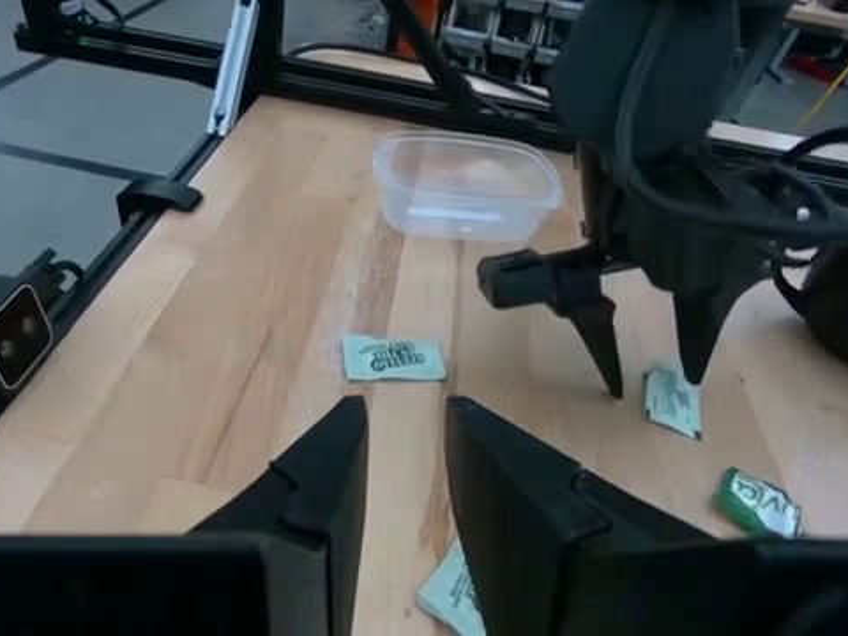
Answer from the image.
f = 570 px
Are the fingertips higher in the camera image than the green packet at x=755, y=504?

Yes.

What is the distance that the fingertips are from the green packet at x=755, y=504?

28.7 cm.

